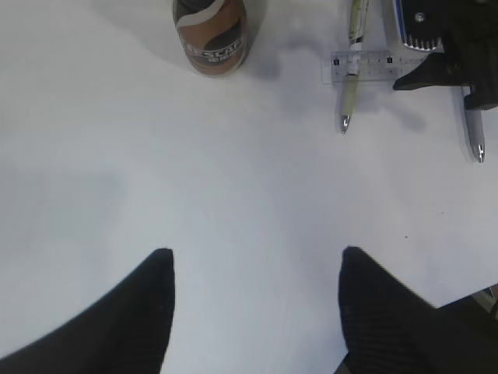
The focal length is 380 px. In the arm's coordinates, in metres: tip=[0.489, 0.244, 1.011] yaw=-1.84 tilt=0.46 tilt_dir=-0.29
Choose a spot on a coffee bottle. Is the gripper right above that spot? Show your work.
Coffee bottle: pixel (212, 26)
Spot straight below the gripper: (249, 232)
Gap right in the image ≈ -0.030 m
Gap up in the image ≈ 0.148 m
Image right, in the arm's axes = (cos(yaw), sin(yaw)) = (cos(-1.84), sin(-1.84)) = (-0.266, -0.964)
Image up, in the arm's axes = (-sin(yaw), cos(yaw)) = (0.964, -0.266)
Move = gap right × image right + gap up × image up = -0.030 × (-0.266, -0.964) + 0.148 × (0.964, -0.266) = (0.151, -0.010) m
Goal = tip + move = (0.489, 0.244) + (0.151, -0.010) = (0.640, 0.234) m
Length of the move = √(0.151² + (-0.010)²) = 0.151 m
Lined up (within 0.02 m)? 0.151 ≥ 0.02, so no
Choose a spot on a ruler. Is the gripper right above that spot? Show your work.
Ruler: pixel (379, 66)
Spot straight below the gripper: (249, 232)
Gap right in the image ≈ 0.121 m
Gap up in the image ≈ 0.158 m
Image right, in the arm's axes = (cos(yaw), sin(yaw)) = (cos(-1.84), sin(-1.84)) = (-0.266, -0.964)
Image up, in the arm's axes = (-sin(yaw), cos(yaw)) = (0.964, -0.266)
Move = gap right × image right + gap up × image up = 0.121 × (-0.266, -0.964) + 0.158 × (0.964, -0.266) = (0.120, -0.159) m
Goal = tip + move = (0.489, 0.244) + (0.120, -0.159) = (0.609, 0.085) m
Length of the move = √(0.120² + (-0.159)²) = 0.199 m
Lined up (within 0.02 m)? 0.199 ≥ 0.02, so no
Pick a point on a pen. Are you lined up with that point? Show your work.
Pen: pixel (353, 70)
Spot straight below the gripper: (249, 232)
Gap right in the image ≈ 0.095 m
Gap up in the image ≈ 0.152 m
Image right, in the arm's axes = (cos(yaw), sin(yaw)) = (cos(-1.84), sin(-1.84)) = (-0.266, -0.964)
Image up, in the arm's axes = (-sin(yaw), cos(yaw)) = (0.964, -0.266)
Move = gap right × image right + gap up × image up = 0.095 × (-0.266, -0.964) + 0.152 × (0.964, -0.266) = (0.121, -0.132) m
Goal = tip + move = (0.489, 0.244) + (0.121, -0.132) = (0.610, 0.112) m
Length of the move = √(0.121² + (-0.132)²) = 0.179 m
Lined up (within 0.02 m)? 0.179 ≥ 0.02, so no
